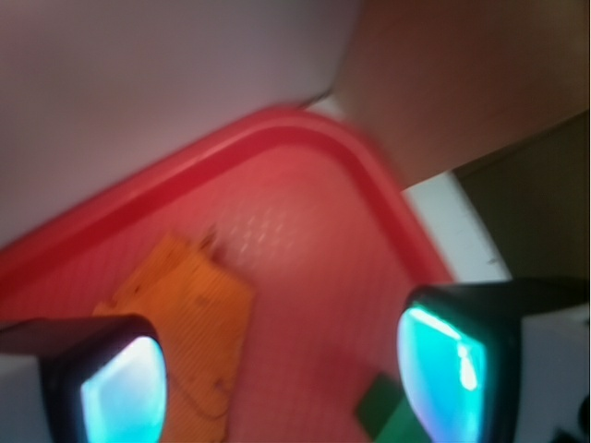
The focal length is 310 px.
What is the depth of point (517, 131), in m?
0.089
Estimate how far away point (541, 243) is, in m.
0.171
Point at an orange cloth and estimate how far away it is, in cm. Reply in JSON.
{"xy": [196, 304], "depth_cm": 11.9}
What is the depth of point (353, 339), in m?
0.162
